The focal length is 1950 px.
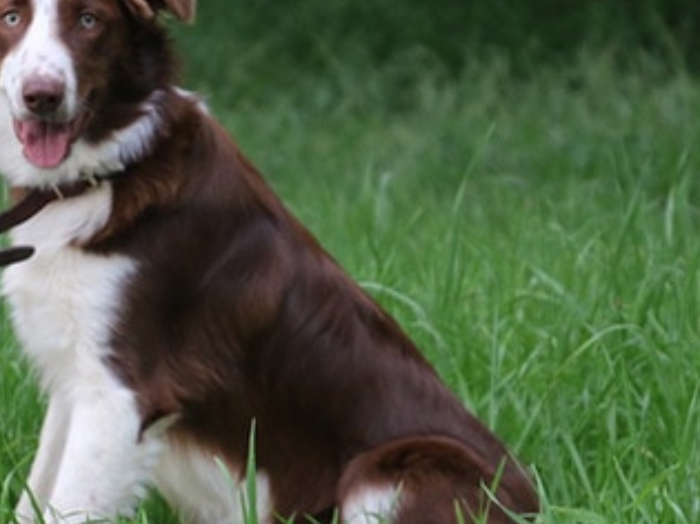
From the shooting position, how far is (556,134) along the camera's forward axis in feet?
29.8

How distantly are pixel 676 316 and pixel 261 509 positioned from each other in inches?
54.0

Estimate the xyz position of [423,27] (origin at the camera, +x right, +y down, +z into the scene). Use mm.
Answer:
(536, -1718, 14356)

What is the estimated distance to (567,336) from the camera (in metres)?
4.79

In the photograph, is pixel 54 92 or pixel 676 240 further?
pixel 676 240

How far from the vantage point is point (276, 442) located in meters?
3.94

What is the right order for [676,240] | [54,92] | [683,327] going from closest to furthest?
[54,92] < [683,327] < [676,240]

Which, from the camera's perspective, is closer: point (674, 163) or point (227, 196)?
point (227, 196)

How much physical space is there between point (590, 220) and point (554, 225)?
27 centimetres

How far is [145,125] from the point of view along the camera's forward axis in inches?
153

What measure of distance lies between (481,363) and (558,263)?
887 millimetres

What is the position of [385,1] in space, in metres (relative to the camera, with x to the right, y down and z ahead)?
(0.27, -1.98, 14.87)

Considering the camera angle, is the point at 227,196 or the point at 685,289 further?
the point at 685,289

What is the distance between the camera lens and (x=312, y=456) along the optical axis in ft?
12.9

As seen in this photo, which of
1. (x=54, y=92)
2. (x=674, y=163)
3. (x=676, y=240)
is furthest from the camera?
(x=674, y=163)

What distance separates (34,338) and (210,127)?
1.86ft

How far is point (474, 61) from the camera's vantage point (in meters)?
12.1

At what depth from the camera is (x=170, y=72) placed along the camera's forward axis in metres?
3.99

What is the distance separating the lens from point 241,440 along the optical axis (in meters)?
3.91

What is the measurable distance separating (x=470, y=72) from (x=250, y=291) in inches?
340

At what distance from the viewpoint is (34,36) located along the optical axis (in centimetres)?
372

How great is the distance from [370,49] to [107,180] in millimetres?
10247

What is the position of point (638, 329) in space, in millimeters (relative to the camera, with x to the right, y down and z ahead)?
(665, 156, 4529)
